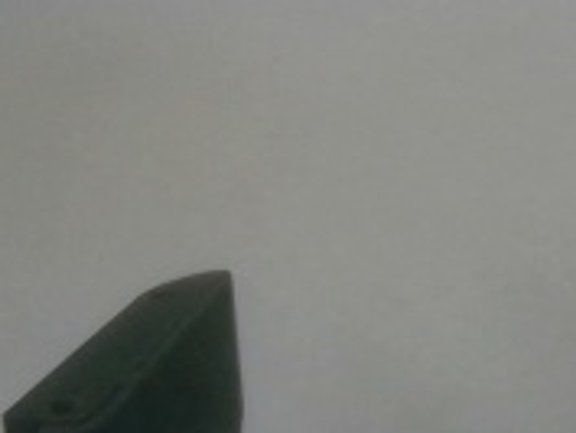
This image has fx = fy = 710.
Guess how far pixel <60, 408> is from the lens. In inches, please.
Approximately 2.8 in
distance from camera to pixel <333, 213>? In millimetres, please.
Approximately 207 mm
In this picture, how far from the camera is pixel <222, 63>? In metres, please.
Approximately 0.274 m
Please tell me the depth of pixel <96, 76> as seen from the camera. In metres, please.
Approximately 0.283 m
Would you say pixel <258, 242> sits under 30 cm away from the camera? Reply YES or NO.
YES
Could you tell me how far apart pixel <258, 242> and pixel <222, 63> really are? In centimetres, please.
Approximately 9.5 cm
